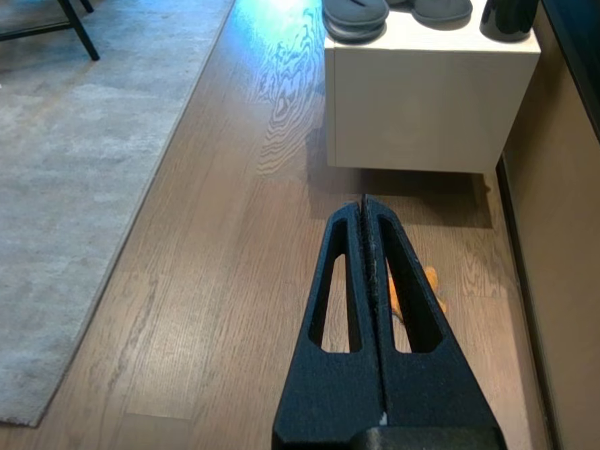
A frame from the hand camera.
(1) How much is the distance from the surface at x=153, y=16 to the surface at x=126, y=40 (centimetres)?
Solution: Somewhere around 18.3 cm.
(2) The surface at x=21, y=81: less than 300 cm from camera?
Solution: Yes
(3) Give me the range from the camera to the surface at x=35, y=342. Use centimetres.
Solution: About 89.2 cm.
